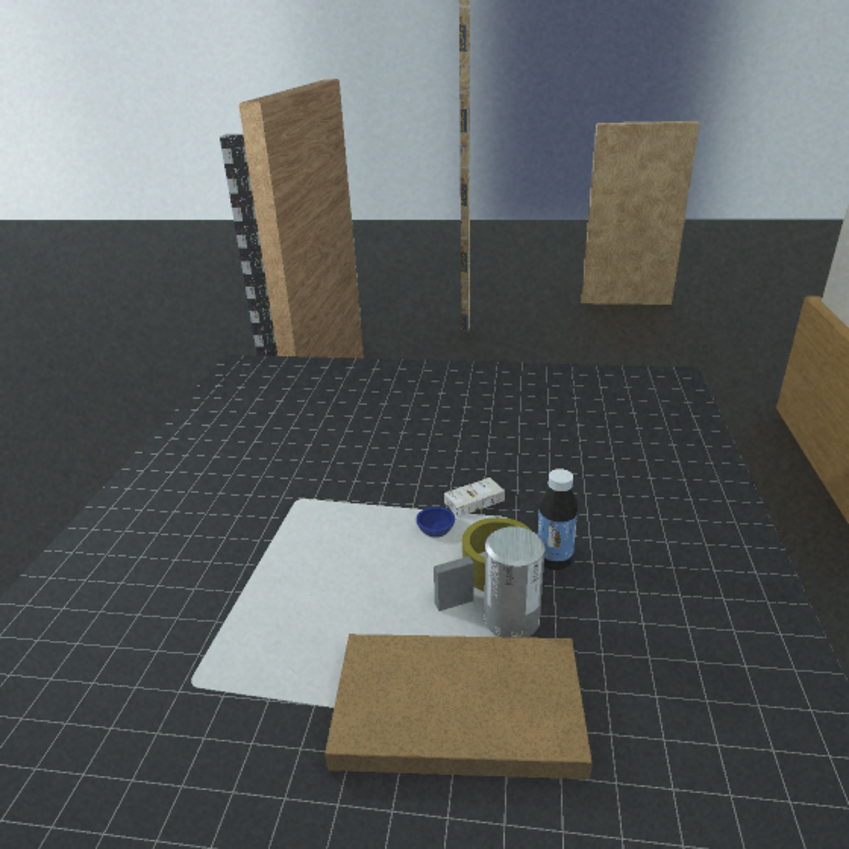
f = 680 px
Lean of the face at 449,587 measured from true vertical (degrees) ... 0°
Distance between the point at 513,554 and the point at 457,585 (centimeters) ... 12 centimeters
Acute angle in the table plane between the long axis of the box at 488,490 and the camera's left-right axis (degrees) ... 28°
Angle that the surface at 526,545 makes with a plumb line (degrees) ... 90°
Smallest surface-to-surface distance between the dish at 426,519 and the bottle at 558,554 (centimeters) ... 12 centimeters
